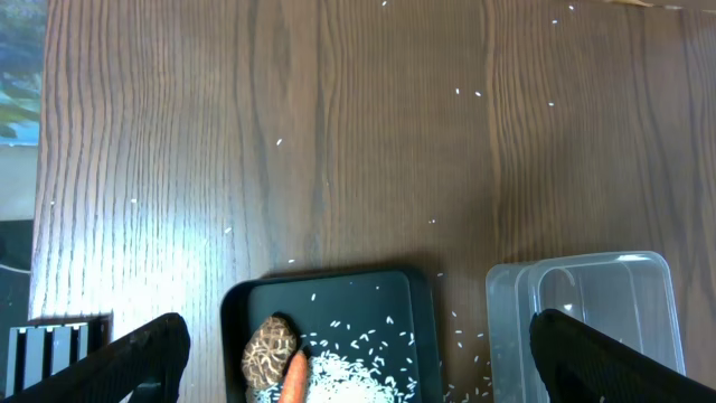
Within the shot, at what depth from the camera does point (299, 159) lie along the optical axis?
37.2 centimetres

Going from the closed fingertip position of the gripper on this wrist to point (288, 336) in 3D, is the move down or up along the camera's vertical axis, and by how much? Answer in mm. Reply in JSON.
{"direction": "down", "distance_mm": 90}

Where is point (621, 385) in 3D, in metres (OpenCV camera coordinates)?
(0.047, 0.033, 0.065)

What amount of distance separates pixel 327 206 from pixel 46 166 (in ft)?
0.87

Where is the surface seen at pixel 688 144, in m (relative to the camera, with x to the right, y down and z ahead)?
(0.411, -0.072, 0.451)

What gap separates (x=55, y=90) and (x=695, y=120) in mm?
725

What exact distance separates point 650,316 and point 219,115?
1.467 feet

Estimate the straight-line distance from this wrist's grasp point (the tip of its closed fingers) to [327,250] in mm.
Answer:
274

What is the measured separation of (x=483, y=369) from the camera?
0.38 m

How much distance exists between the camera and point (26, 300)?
13.30 inches

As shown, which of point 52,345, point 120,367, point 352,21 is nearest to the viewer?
point 120,367

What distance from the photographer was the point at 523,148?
16.28 inches

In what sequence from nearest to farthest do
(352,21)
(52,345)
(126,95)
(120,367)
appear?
(120,367), (52,345), (126,95), (352,21)

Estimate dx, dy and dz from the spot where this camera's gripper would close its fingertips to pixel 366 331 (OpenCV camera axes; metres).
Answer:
(0.007, 0.095, 0.265)

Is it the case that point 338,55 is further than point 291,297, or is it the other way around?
point 338,55

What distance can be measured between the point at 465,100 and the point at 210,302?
34.2cm

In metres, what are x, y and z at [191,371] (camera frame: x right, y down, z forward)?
(-0.157, 0.157, 0.335)

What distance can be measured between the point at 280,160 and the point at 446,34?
239 mm

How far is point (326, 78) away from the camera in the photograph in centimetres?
38.6

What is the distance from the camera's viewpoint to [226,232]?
13.93 inches

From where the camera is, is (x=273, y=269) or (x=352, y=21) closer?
(x=273, y=269)

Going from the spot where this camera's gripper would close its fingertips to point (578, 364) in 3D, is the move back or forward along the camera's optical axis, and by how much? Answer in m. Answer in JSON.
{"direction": "back", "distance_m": 0.019}

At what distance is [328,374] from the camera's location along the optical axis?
0.35m

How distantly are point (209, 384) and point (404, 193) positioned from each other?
0.26m

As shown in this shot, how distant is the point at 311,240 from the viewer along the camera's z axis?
0.37m

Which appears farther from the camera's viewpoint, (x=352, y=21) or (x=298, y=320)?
(x=352, y=21)

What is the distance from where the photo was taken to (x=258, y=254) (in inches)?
14.03
